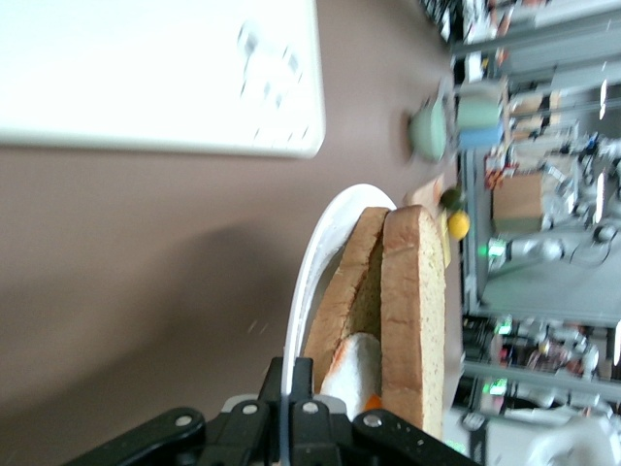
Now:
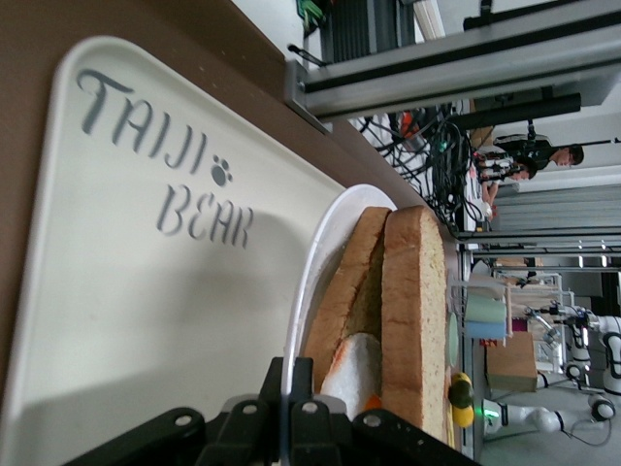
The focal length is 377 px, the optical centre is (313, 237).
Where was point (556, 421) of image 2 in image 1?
[557, 250]
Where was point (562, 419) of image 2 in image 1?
[563, 247]
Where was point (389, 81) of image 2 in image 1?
out of view
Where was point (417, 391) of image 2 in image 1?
moved
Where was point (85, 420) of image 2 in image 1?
out of view
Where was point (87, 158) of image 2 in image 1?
out of view
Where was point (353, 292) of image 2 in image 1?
moved
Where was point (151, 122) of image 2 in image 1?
out of view
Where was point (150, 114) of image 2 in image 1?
out of view
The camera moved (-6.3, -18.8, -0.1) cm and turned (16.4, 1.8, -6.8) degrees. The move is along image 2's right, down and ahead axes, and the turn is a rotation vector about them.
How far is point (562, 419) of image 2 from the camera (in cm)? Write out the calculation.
In image 1: (563, 247)
Lens distortion: small
Corrected for the turn = (563, 247) rotated by (-16.4, -1.8, 6.8) degrees = (551, 388)
Parallax in y = 388 - 419 = -31 px
Pixels from centre = 388 - 237 = 151 px
Depth = (focal length · move down - pixels from centre · move ahead) / parallax = (377 · (-18.8) - 151 · (-0.1)) / (-31) = (-7087.6 - (-15.1)) / (-31) = -7072.5 / (-31) = 228.1 cm
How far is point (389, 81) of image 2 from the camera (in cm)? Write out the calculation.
In image 1: out of view, so can't triangulate
Estimated depth ≈ 28.8 cm
